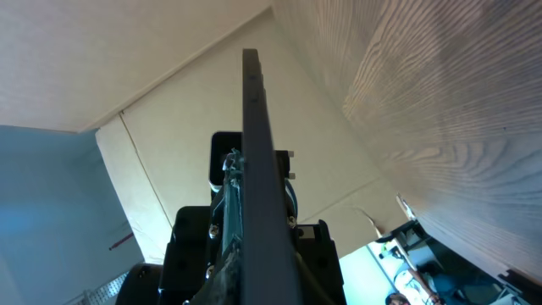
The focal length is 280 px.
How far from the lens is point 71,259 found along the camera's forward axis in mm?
2232

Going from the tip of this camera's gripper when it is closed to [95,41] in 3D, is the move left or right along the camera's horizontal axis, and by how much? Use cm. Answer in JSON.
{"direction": "left", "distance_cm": 40.0}

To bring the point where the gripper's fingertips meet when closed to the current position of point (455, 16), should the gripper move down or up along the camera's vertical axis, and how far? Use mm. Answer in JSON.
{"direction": "up", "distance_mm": 131}

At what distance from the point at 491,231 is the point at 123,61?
2.817ft

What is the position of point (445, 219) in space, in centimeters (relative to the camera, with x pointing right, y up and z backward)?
(33.7, -12.9, -52.0)

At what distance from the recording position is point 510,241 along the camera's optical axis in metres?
0.33

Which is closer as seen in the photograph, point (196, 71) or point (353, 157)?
point (353, 157)

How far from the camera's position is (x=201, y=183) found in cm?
92.7

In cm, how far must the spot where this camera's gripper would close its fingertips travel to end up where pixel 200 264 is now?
7.4

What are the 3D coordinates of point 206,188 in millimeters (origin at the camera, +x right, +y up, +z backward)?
(-210, -124, -925)

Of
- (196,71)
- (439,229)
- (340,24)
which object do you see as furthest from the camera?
(196,71)

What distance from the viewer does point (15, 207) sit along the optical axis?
2.09 meters

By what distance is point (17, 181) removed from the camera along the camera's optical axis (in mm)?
2174

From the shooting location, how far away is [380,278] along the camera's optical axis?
12.733 feet

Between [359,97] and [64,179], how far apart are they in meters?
2.85

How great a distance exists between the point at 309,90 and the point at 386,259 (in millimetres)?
3781

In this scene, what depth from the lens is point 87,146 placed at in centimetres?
279.9

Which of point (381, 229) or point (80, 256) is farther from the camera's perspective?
point (80, 256)

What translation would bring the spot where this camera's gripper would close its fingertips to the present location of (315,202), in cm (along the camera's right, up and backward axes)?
(15.0, -12.9, -78.4)

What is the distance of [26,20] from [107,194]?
2.64 metres

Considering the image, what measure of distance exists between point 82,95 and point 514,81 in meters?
0.93

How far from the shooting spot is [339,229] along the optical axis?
874 mm

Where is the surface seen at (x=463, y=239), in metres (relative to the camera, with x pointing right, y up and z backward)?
(0.359, -0.161, -0.500)

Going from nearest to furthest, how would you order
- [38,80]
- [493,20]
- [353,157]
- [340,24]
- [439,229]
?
[493,20] → [340,24] → [439,229] → [38,80] → [353,157]

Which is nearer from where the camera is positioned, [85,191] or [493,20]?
[493,20]

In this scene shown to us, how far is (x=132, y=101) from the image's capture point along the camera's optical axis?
3.089 feet

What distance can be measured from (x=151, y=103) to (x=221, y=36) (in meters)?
0.35
